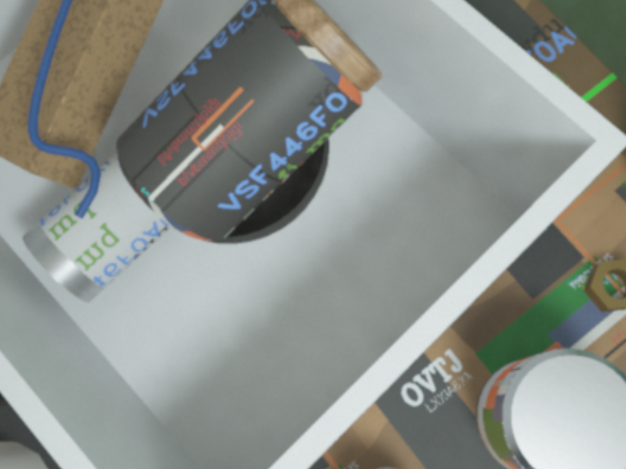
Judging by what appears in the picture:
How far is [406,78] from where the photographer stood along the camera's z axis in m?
0.491

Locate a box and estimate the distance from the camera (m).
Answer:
[79,53], 0.464 m

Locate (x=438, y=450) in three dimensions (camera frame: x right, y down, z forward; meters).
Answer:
(0.083, 0.143, 0.493)

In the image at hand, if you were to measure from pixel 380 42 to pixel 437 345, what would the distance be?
208 millimetres

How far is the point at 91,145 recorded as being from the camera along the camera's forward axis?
1.618ft

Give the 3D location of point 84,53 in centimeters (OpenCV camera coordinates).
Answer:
(-14.4, -11.4, 46.3)

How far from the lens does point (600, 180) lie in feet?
1.727

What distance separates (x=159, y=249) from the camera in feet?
1.759

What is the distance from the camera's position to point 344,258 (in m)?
0.524

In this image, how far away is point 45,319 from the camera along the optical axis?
1.535 feet

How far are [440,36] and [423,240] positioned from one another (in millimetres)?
163

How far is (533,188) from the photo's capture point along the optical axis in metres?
0.464

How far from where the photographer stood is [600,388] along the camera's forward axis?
389 millimetres

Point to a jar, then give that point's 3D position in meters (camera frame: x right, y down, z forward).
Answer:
(245,113), at (-0.034, -0.062, 0.375)
